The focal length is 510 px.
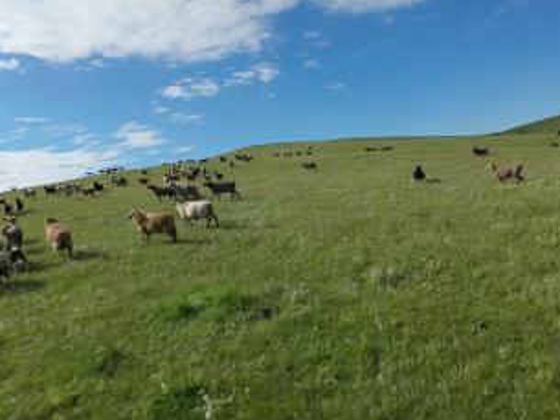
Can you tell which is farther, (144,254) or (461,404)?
(144,254)

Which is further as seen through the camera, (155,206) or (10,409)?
(155,206)

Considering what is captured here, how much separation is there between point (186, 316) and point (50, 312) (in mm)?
4910

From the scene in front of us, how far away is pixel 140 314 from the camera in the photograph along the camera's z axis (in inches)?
498

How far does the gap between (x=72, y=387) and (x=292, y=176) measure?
174 ft

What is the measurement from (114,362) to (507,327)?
759 centimetres

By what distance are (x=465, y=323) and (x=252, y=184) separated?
47.0m

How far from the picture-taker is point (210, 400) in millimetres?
7963

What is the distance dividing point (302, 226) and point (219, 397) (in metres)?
15.0

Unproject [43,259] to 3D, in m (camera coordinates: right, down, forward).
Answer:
(-11.32, 2.39, 23.65)

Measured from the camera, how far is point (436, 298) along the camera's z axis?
1142 cm

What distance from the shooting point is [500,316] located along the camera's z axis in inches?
399

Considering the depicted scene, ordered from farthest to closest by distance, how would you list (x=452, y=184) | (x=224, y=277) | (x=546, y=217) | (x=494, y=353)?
(x=452, y=184), (x=546, y=217), (x=224, y=277), (x=494, y=353)

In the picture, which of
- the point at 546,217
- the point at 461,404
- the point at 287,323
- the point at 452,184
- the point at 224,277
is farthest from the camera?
the point at 452,184

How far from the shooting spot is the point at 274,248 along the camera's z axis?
744 inches

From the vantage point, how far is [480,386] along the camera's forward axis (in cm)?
774

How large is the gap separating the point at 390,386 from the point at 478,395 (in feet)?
4.19

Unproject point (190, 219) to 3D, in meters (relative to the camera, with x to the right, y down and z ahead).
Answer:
(-5.18, 0.56, 28.61)

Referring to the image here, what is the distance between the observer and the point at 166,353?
10114 mm

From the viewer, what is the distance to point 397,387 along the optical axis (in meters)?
7.88

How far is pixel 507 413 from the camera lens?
277 inches

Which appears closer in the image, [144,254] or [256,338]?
[256,338]

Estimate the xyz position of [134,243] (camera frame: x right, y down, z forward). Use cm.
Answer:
(-711, 164, 2436)
